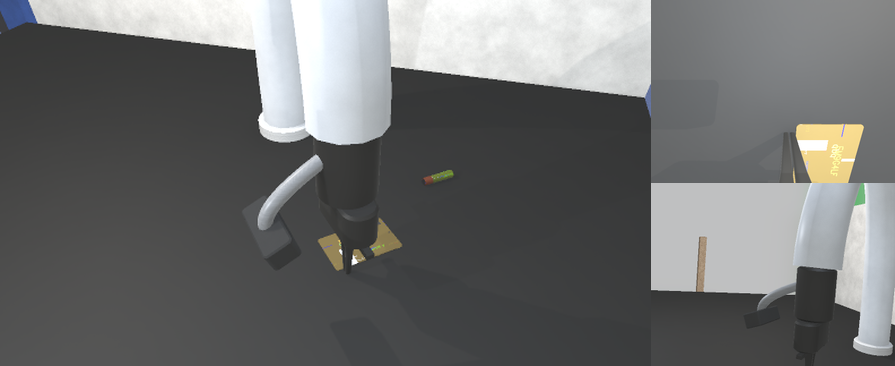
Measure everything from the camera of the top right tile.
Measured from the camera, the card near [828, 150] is 12.3cm away.
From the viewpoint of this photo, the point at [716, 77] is 10.0cm away.
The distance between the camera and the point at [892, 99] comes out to 10.6cm.
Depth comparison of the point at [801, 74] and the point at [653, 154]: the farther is the point at [653, 154].
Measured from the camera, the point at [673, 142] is 12.2cm away.
